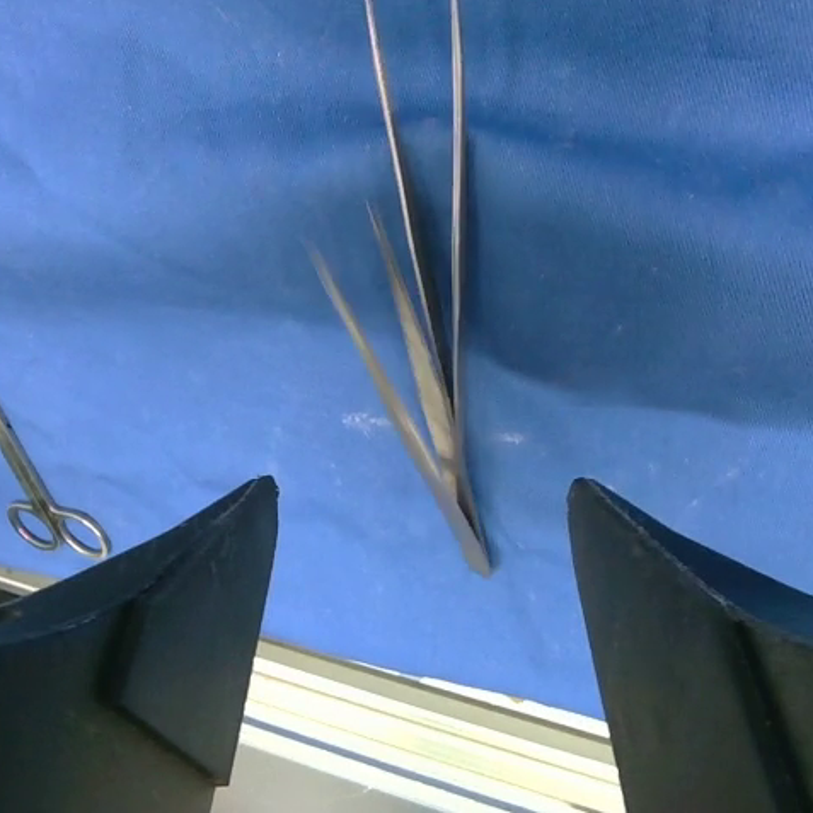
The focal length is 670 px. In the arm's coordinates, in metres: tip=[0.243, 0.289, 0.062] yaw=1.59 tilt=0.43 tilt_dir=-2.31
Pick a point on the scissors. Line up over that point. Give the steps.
Scissors: at (41, 505)
Going straight down, the gripper lands at: (470, 402)
Gap right in the image ≈ -0.190 m
Gap up in the image ≈ -0.094 m
Image right, in the arm's axes = (cos(yaw), sin(yaw)) = (cos(1.59), sin(1.59)) = (-0.019, 1.000)
Image up, in the arm's axes = (-sin(yaw), cos(yaw)) = (-1.000, -0.019)
Move = gap right × image right + gap up × image up = -0.190 × (-0.019, 1.000) + (-0.094) × (-1.000, -0.019) = (0.098, -0.188) m
New position = tip + move = (0.243, 0.289) + (0.098, -0.188) = (0.341, 0.101) m
Length of the move = √(0.098² + (-0.188)²) = 0.212 m
Lined up already (within 0.02 m)? 0.212 ≥ 0.02, so no
